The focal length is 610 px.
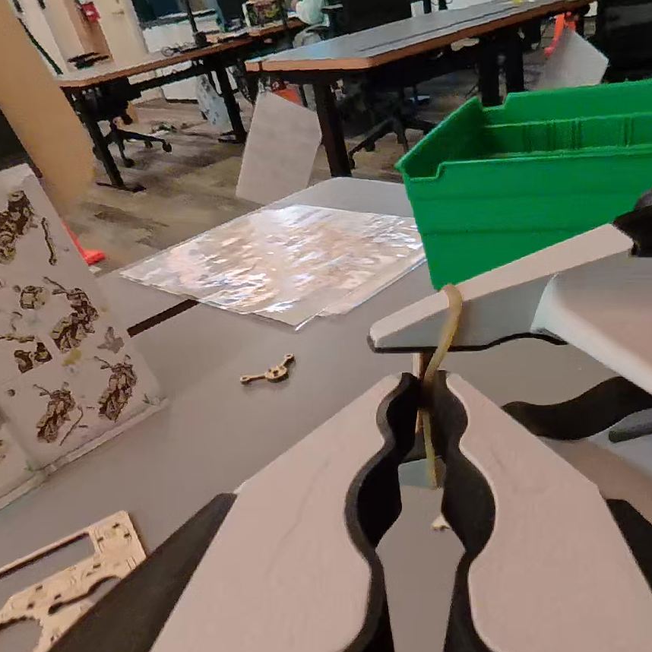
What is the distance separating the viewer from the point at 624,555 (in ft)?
0.243

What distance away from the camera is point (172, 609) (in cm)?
7.5

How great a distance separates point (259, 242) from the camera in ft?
2.316

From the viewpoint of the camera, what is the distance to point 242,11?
5285 mm

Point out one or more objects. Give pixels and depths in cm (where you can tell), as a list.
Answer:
- punched wooden sheet (24, 615): 29.3 cm
- clear plastic bag (277, 260)
- green bin (625, 166): 38.7 cm
- yellowish rubber band (434, 459)

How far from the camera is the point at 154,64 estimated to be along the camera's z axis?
13.753ft

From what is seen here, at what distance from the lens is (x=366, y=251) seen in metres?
0.617

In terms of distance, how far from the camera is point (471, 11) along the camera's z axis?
9.861 feet

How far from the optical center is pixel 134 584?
7.9cm
